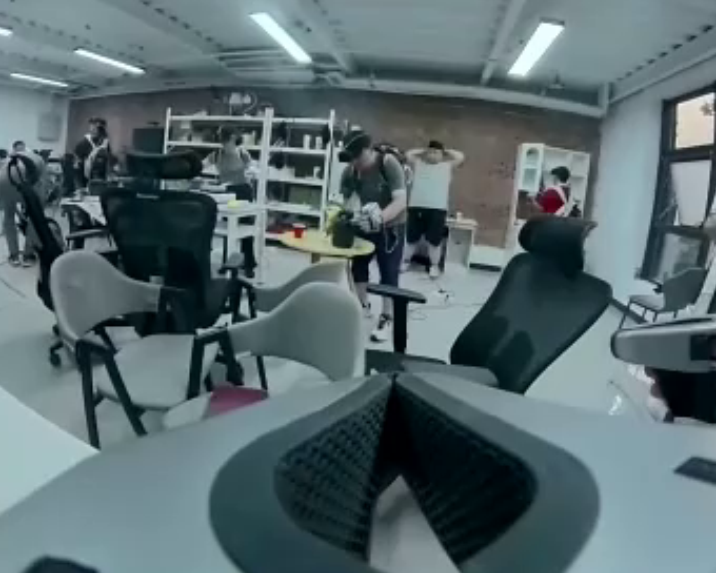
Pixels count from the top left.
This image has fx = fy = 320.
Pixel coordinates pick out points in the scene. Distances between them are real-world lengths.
If I drew a straight line from the spot at (649, 222) to the spot at (584, 81), how long would it be?
~7.3 feet.
depth check: the spot at (607, 26) vs the spot at (529, 298), which is farther
The spot at (607, 26).
Compute the depth of the spot at (584, 81) in camera coordinates.
~10.8 feet.
